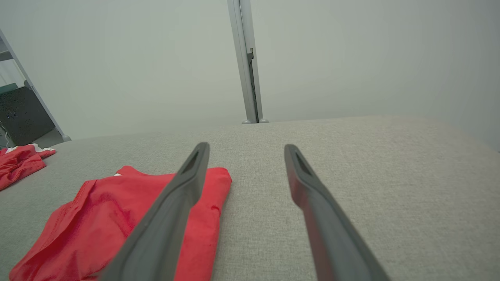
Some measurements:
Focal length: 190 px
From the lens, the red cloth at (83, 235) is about 192 millimeters away.
